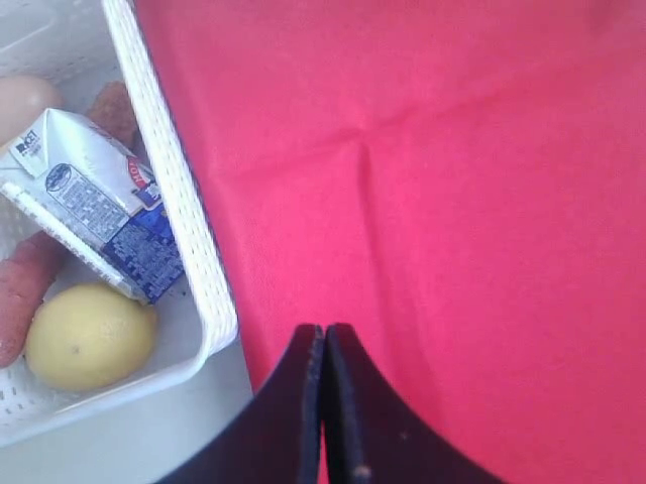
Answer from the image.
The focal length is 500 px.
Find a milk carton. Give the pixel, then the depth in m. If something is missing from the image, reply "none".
96,206, 0.247 meters

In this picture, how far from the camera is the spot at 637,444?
0.237 meters

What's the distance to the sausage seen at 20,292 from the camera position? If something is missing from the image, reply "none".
0.266 meters

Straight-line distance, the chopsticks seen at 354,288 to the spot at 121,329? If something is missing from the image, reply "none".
none

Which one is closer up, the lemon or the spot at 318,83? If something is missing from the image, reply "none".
the lemon

